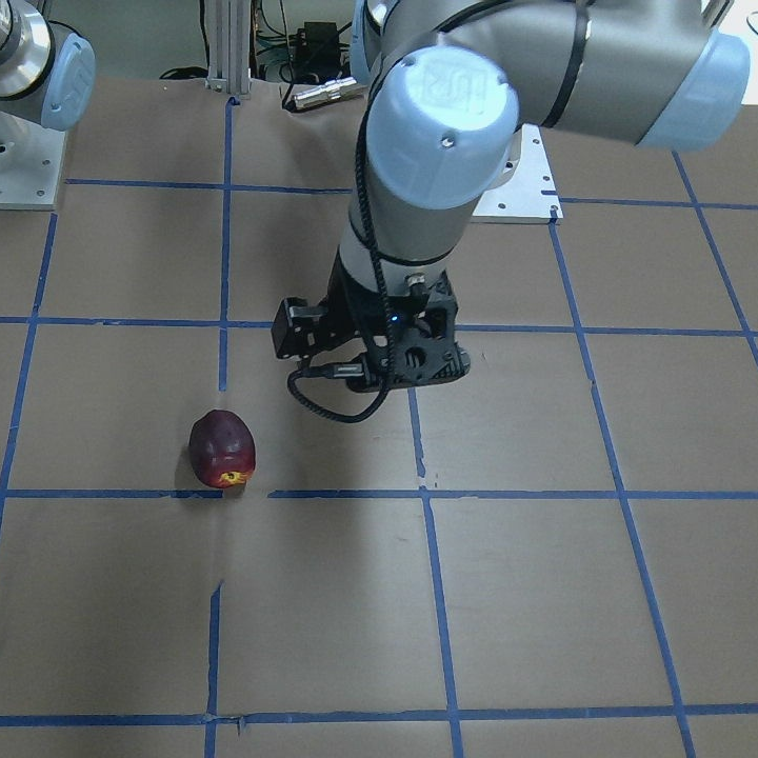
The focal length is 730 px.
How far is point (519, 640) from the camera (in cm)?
78.7
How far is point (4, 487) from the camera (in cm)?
84.4
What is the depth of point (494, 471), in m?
0.883
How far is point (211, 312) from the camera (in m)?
0.980
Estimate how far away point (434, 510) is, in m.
0.854
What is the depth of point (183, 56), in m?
2.263
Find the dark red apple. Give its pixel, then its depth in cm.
(221, 444), 80.5 cm
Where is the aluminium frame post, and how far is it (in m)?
(227, 21), 1.090 m
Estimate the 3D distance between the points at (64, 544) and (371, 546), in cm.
34.4
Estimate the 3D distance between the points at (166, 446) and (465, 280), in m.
0.479
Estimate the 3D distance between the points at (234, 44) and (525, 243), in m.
0.531
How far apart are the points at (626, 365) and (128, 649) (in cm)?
71.4
